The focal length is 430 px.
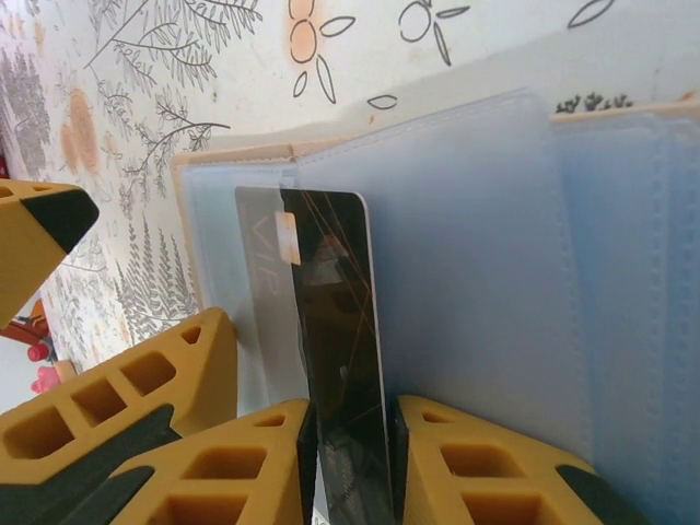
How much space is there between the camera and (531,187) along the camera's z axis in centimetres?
6.8

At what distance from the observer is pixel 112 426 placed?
8.9 centimetres

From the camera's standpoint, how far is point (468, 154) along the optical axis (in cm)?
7.4

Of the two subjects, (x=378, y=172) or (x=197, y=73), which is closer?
(x=378, y=172)

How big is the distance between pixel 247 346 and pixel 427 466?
0.280 ft

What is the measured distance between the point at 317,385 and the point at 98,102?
19.3 centimetres

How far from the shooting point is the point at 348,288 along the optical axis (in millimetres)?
83

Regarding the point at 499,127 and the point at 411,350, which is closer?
the point at 499,127

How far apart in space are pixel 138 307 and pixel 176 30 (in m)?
0.156

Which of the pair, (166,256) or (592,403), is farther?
(166,256)

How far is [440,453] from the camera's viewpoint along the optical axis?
0.068 m

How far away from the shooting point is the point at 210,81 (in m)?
0.130

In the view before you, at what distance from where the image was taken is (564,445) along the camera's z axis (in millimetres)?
74

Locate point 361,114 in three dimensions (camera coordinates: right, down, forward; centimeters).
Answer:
(0.2, -3.1, 9.0)

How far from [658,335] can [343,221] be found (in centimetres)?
5.2

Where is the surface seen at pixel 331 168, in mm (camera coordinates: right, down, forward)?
(-4, -21, 97)

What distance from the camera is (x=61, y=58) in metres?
0.234

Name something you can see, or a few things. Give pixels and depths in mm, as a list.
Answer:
- dark credit card (339, 328): 87 mm
- holder (481, 252): 76 mm
- VIP card (260, 284): 118 mm
